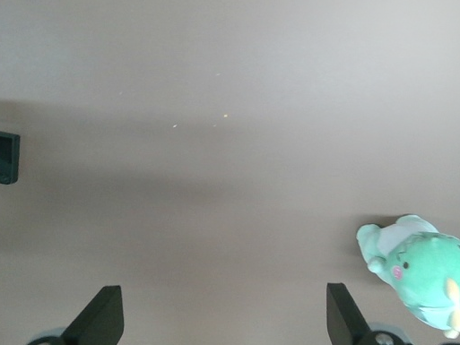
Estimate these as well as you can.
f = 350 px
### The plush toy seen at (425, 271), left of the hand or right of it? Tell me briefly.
From what I can see, right.

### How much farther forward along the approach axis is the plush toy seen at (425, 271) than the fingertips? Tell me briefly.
Looks like 21.8 centimeters.

